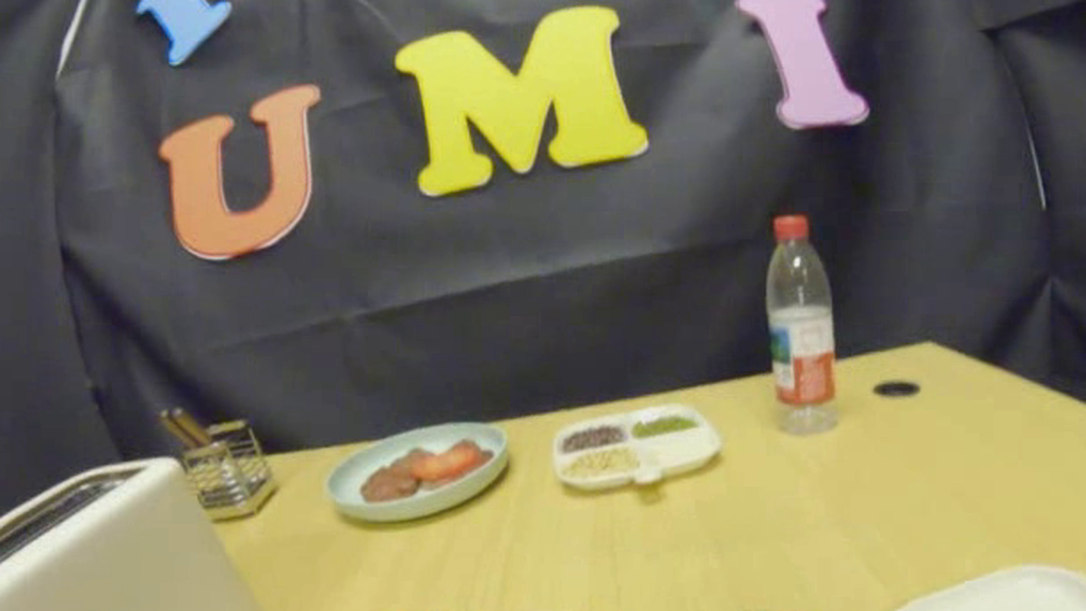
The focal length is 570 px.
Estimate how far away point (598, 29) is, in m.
0.76
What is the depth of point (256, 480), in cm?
58.7
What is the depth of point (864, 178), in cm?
83.8
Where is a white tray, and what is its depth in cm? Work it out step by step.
Location: (670, 453)
Edge pixels: (553, 464), (717, 431)
Apparent span = √((717 - 553)² + (464 - 431)²) = 167 px
Physical span ≈ 17.2 cm
Depth = focal length · physical span / apparent span = 570 · 17.2 / 167 = 58.7 cm
